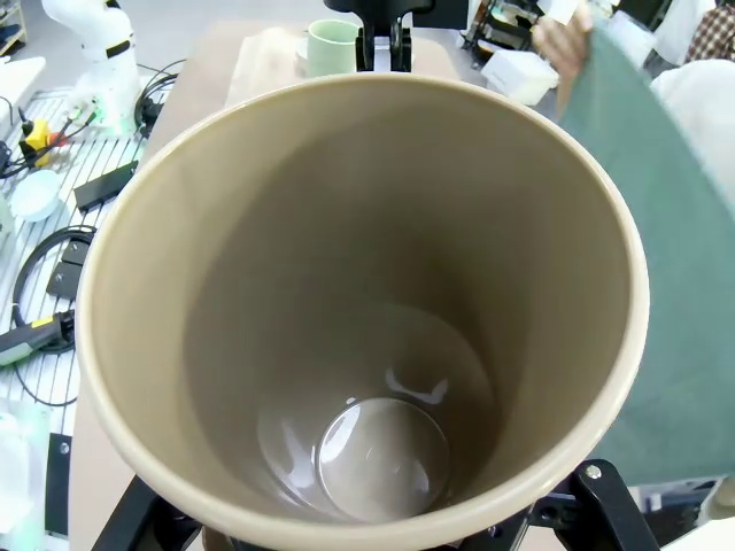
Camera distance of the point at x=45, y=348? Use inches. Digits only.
20.1
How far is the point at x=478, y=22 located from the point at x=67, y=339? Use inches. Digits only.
122.6
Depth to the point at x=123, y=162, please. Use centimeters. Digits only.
72.1
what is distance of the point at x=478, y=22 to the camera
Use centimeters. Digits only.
255.7
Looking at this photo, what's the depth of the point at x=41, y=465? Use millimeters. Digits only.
420
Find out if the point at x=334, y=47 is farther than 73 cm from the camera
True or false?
False.
